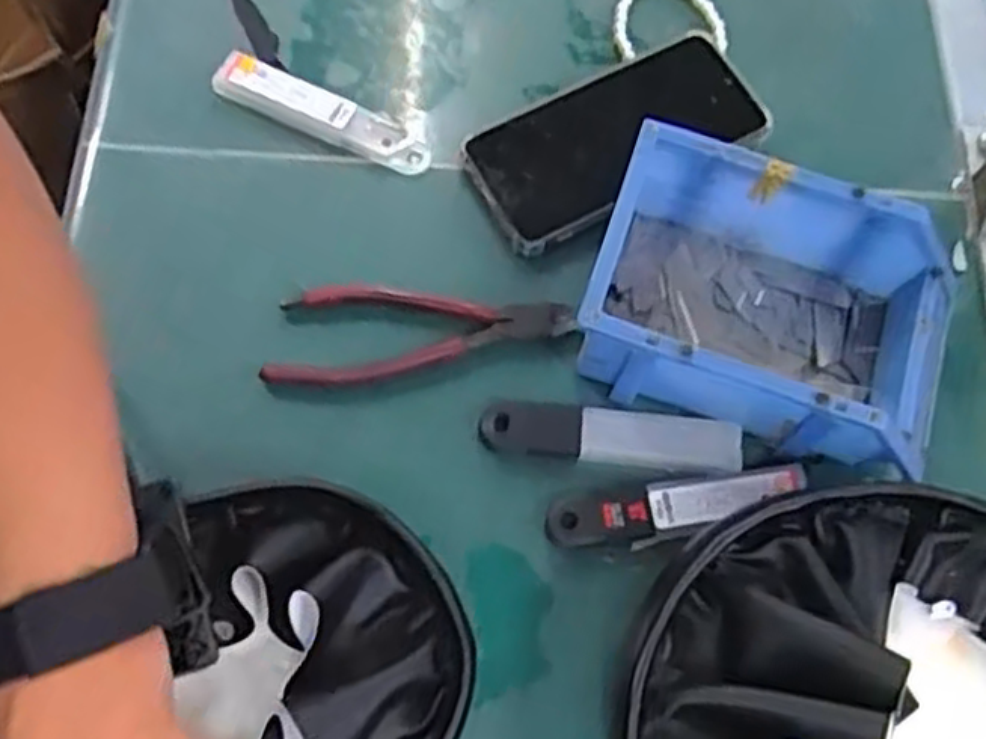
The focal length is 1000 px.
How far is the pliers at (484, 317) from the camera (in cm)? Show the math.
Opposite edges: (283, 309), (573, 309)
Real size across the view: about 14.7 cm
Apparent size = 573 - 283 = 290 px
Depth = focal length * real size / apparent size = 1000 * 14.7 / 290 = 50.7 cm
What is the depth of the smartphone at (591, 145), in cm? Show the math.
Opposite edges: (486, 206), (738, 74)
Real size across the view: about 15.7 cm
Apparent size = sqrt((738 - 486)^2 + (206 - 74)^2) = 284 px
Depth = focal length * real size / apparent size = 1000 * 15.7 / 284 = 55.3 cm
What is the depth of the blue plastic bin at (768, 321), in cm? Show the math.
Opposite edges: (598, 251), (942, 360)
Real size across the view: about 17.5 cm
Apparent size = sqrt((942 - 598)^2 + (360 - 251)^2) = 361 px
Depth = focal length * real size / apparent size = 1000 * 17.5 / 361 = 48.5 cm
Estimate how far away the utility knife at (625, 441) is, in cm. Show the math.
Opposite edges: (477, 422), (742, 451)
Real size across the view: about 13.1 cm
Apparent size = sqrt((742 - 477)^2 + (451 - 422)^2) = 267 px
Depth = focal length * real size / apparent size = 1000 * 13.1 / 267 = 49.1 cm
